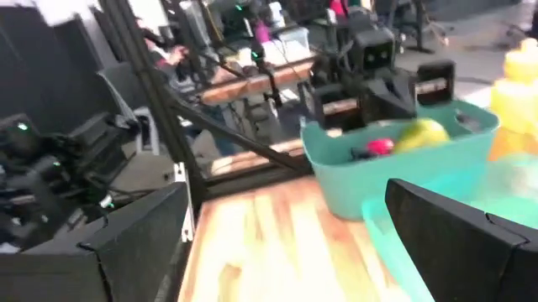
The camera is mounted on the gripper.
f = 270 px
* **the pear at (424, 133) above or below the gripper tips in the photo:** above
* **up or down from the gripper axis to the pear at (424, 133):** down
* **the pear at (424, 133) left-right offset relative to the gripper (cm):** 22.2 right
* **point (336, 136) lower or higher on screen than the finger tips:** higher
